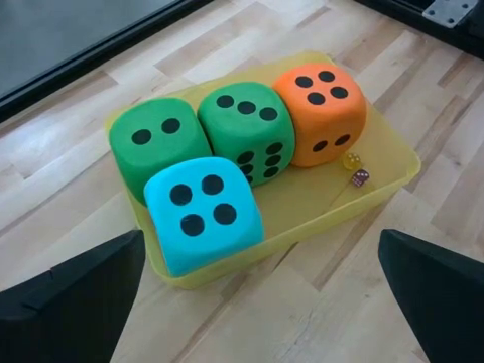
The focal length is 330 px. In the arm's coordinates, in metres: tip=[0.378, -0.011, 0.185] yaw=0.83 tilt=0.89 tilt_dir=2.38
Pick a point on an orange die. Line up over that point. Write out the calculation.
Orange die: pixel (318, 90)
Spot straight below the gripper: (242, 326)
Gap right in the image ≈ 0.072 m
Gap up in the image ≈ 0.201 m
Image right, in the arm's axes = (cos(yaw), sin(yaw)) = (cos(0.83), sin(0.83)) = (0.675, 0.738)
Image up, in the arm's axes = (-sin(yaw), cos(yaw)) = (-0.738, 0.675)
Move = gap right × image right + gap up × image up = 0.072 × (0.675, 0.738) + 0.201 × (-0.738, 0.675) = (-0.100, 0.189) m
Goal = tip + move = (0.378, -0.011) + (-0.100, 0.189) = (0.278, 0.178) m
Distance to move = √((-0.100)² + 0.189²) = 0.214 m
Lined up before moving (within 0.02 m)? 0.214 ≥ 0.02, so no
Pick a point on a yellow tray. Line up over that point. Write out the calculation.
Yellow tray: pixel (311, 198)
Spot straight below the gripper: (242, 326)
Gap right in the image ≈ 0.075 m
Gap up in the image ≈ 0.127 m
Image right, in the arm's axes = (cos(yaw), sin(yaw)) = (cos(0.83), sin(0.83)) = (0.675, 0.738)
Image up, in the arm's axes = (-sin(yaw), cos(yaw)) = (-0.738, 0.675)
Move = gap right × image right + gap up × image up = 0.075 × (0.675, 0.738) + 0.127 × (-0.738, 0.675) = (-0.043, 0.141) m
Goal = tip + move = (0.378, -0.011) + (-0.043, 0.141) = (0.335, 0.130) m
Distance to move = √((-0.043)² + 0.141²) = 0.147 m
Lined up before moving (within 0.02 m)? 0.147 ≥ 0.02, so no
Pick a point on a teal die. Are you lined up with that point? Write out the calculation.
Teal die: pixel (202, 205)
Spot straight below the gripper: (242, 326)
Gap right in the image ≈ -0.032 m
Gap up in the image ≈ 0.072 m
Image right, in the arm's axes = (cos(yaw), sin(yaw)) = (cos(0.83), sin(0.83)) = (0.675, 0.738)
Image up, in the arm's axes = (-sin(yaw), cos(yaw)) = (-0.738, 0.675)
Move = gap right × image right + gap up × image up = -0.032 × (0.675, 0.738) + 0.072 × (-0.738, 0.675) = (-0.075, 0.025) m
Goal = tip + move = (0.378, -0.011) + (-0.075, 0.025) = (0.303, 0.014) m
Distance to move = √((-0.075)² + 0.025²) = 0.079 m
Lined up (within 0.02 m)? 0.079 ≥ 0.02, so no
